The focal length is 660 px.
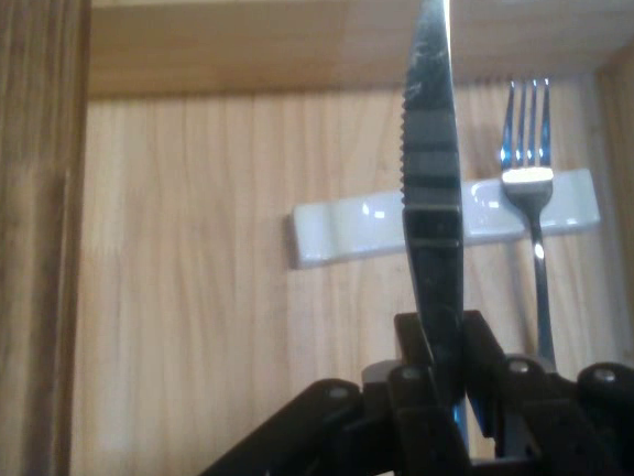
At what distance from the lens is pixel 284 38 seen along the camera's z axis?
343 millimetres

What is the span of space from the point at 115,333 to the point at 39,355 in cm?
11.2

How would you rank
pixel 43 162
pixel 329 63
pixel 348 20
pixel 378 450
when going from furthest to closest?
pixel 329 63 → pixel 348 20 → pixel 43 162 → pixel 378 450

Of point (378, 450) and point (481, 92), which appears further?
point (481, 92)

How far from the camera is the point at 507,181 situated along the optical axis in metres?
0.36

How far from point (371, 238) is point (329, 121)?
0.08 metres

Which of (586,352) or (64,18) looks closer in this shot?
(64,18)

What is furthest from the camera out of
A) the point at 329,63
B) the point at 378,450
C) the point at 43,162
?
the point at 329,63

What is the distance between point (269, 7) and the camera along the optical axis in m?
0.32

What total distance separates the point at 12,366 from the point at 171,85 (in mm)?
193

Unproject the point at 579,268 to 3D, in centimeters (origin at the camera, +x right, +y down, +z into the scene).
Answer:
(14.5, 1.7, 36.9)

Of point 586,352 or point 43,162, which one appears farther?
point 586,352

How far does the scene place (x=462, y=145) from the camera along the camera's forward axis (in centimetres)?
38.8

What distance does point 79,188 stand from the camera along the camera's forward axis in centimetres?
27.8

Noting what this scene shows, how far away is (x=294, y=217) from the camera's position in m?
0.36

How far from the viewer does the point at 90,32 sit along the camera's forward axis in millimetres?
334

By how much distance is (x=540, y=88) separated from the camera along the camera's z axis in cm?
38.0

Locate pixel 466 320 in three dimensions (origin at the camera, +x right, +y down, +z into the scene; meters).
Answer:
(0.038, 0.021, 0.172)

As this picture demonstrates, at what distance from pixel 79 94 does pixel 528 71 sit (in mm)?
248

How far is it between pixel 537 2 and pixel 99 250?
10.36 inches

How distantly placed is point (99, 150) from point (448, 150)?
0.904 ft

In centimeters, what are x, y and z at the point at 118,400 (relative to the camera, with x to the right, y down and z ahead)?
(-10.5, 8.6, 35.4)

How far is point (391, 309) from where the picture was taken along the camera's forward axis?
36.5cm
